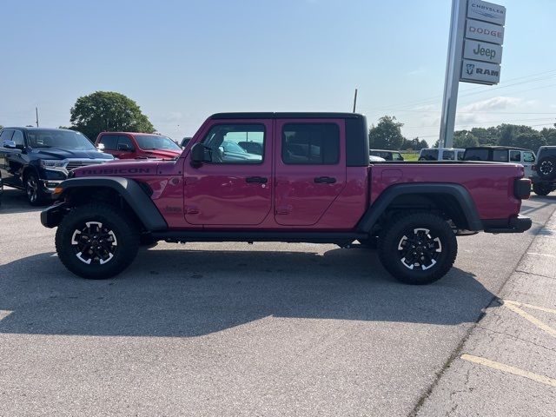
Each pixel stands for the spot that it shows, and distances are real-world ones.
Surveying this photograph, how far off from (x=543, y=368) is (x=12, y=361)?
3.84 meters

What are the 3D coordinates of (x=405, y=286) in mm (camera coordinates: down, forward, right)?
(894, 4941, 1463)

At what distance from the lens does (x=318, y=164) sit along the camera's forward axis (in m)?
4.93

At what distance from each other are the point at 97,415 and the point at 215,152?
3119 mm

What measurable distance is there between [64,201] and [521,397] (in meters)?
4.99

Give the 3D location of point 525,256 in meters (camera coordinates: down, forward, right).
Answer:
(0.74, 6.64, 3.82)

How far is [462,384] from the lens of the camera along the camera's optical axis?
113 inches

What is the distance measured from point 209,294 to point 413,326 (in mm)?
2077

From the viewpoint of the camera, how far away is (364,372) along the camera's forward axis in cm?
302

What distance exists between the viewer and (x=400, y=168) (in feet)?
16.0

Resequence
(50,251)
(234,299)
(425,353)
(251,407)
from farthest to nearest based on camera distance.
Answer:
(50,251), (234,299), (425,353), (251,407)

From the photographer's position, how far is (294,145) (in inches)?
195

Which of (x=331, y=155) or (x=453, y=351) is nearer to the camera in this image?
(x=453, y=351)

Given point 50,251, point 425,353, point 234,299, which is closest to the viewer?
point 425,353

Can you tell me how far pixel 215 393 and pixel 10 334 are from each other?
6.48 feet

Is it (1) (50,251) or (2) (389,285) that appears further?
(1) (50,251)

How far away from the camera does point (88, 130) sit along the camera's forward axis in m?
68.2

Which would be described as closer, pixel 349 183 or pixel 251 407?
pixel 251 407

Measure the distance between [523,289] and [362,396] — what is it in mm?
3261

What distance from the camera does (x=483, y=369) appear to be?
3090 millimetres

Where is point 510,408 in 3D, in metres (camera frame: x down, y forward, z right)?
(1.22, 2.63, 1.42)

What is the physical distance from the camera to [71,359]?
123 inches

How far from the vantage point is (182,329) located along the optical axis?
3658 millimetres
